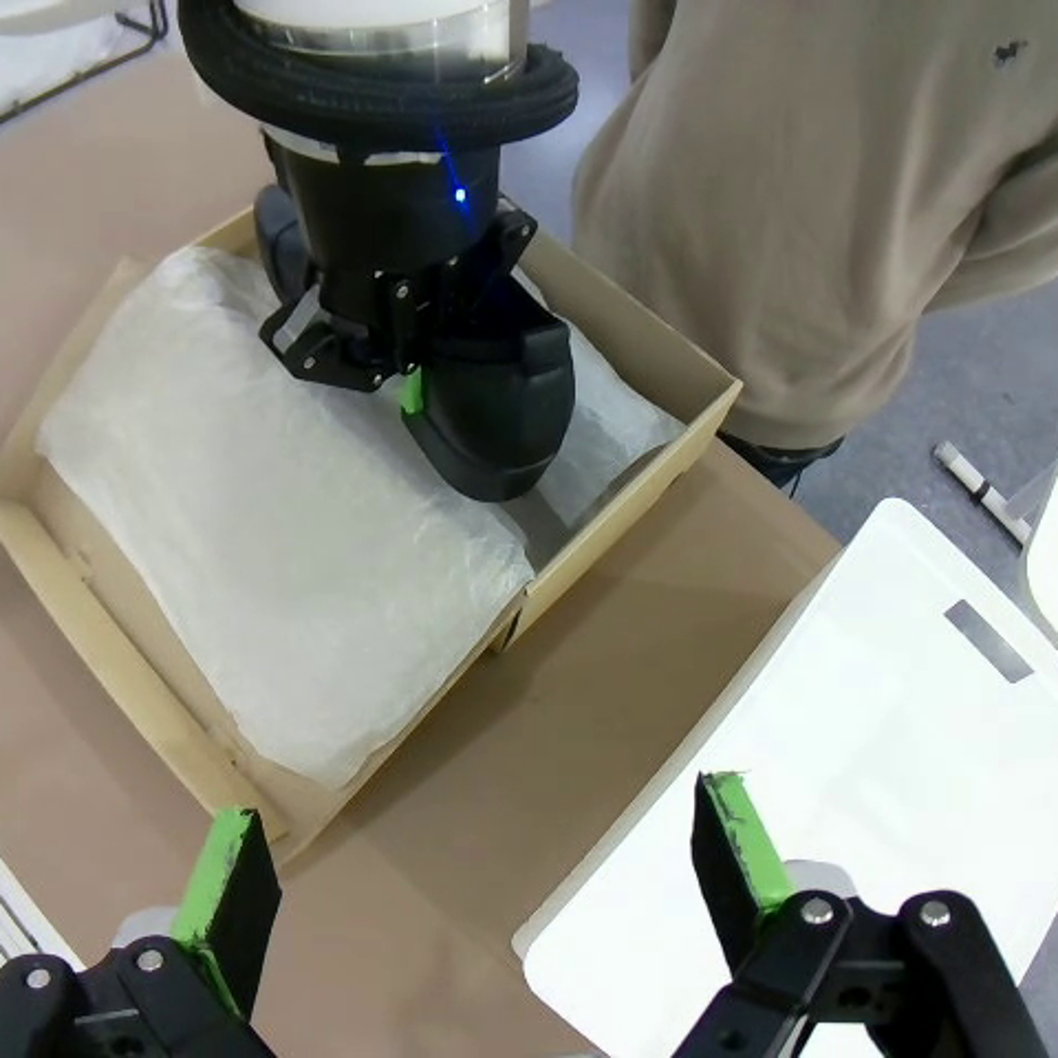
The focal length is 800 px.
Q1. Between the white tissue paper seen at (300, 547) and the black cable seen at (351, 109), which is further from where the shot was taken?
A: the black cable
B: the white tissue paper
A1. B: the white tissue paper

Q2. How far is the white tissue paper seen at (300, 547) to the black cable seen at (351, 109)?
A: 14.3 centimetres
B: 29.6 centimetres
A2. B: 29.6 centimetres

